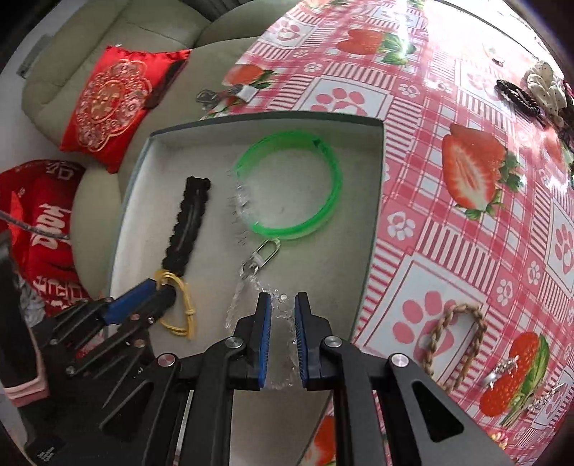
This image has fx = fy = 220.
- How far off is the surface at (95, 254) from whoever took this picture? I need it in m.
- 0.379m
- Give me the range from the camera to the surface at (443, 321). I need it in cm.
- 10.7cm
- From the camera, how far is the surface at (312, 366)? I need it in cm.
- 6.8cm
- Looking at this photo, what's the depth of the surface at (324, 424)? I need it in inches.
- 4.7in
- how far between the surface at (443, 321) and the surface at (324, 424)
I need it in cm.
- 10.9cm
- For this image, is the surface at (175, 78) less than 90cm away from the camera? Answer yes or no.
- yes
